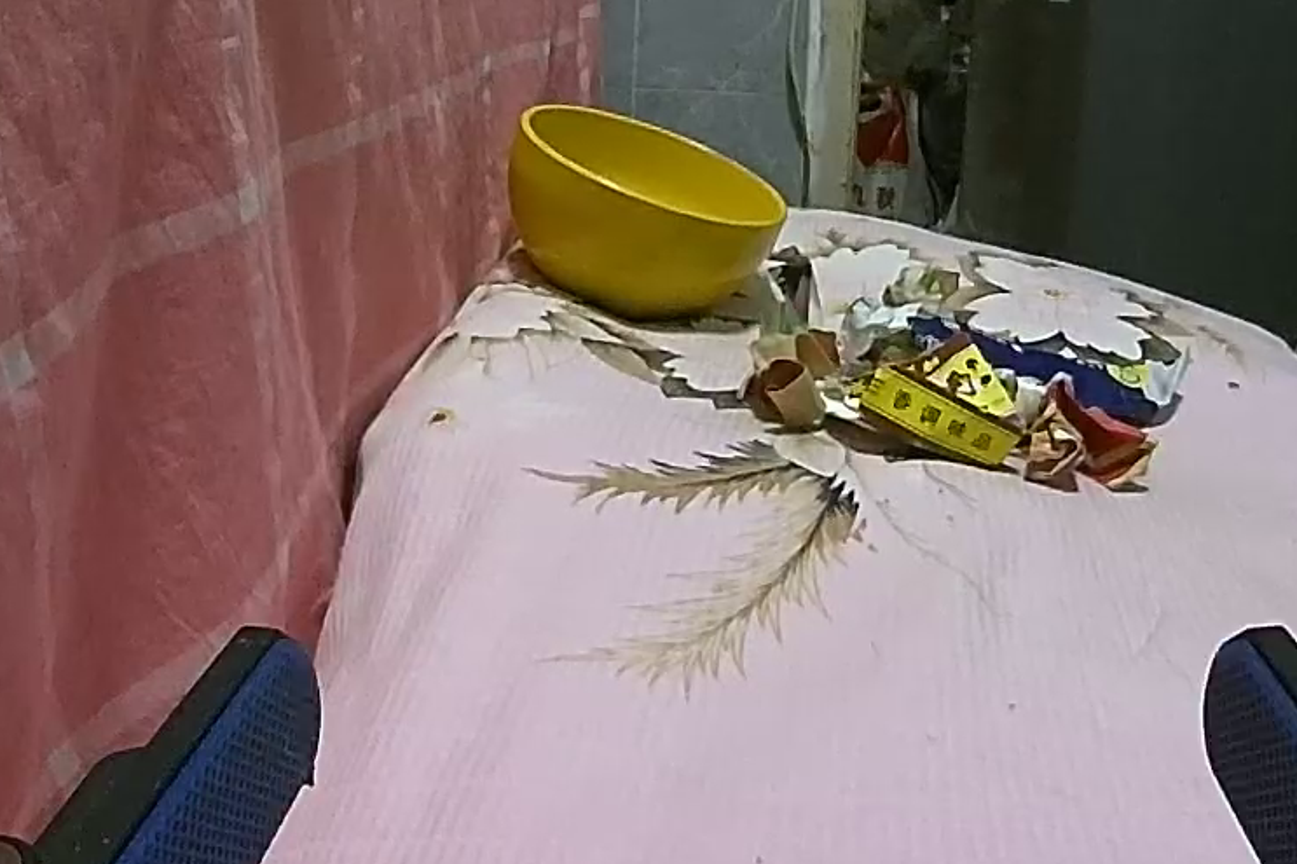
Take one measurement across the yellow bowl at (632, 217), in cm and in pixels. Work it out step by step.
Physical size ≈ 12.2 cm
Opposite edges: (510, 168), (755, 266)
Apparent size = √((755 − 510)² + (266 − 168)²) = 264 px
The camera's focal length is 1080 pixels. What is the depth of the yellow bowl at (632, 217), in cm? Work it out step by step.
Depth = focal length × physical size ÷ apparent size = 1080 × 12.2 ÷ 264 = 49.9 cm
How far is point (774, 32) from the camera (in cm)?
95.4
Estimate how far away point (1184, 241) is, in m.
1.40
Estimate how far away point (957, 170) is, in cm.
192.6
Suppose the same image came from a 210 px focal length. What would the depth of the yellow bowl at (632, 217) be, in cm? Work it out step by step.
Depth = focal length × physical size ÷ apparent size = 210 × 12.2 ÷ 264 = 9.7 cm
